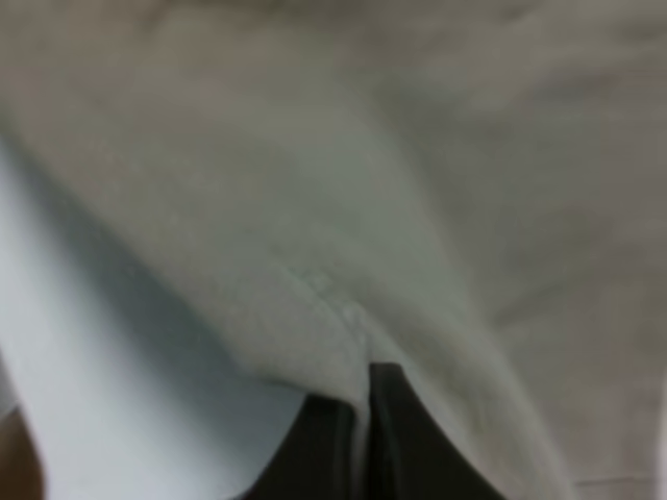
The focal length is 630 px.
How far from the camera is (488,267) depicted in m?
0.220

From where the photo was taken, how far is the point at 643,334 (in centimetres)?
23.2

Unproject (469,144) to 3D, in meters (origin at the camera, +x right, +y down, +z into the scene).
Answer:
(0.045, -0.036, 0.214)

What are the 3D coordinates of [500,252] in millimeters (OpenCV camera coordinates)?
(57, 1, 219)

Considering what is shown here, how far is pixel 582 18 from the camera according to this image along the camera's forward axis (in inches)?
7.83

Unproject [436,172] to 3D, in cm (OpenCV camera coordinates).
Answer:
(3.4, -2.6, 21.5)

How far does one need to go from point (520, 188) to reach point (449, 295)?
0.143ft

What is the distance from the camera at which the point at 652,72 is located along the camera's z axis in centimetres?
20.6

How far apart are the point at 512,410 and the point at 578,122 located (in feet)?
0.335

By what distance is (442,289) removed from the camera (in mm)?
218

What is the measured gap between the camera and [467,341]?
8.69 inches

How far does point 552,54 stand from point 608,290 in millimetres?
84

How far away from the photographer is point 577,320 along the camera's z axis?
0.227 m

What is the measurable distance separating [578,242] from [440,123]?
6.4 centimetres

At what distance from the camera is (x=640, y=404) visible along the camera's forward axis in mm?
236

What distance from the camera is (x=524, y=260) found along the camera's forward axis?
0.722 feet

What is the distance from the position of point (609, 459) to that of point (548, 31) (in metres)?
0.155

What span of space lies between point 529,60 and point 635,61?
1.32 inches
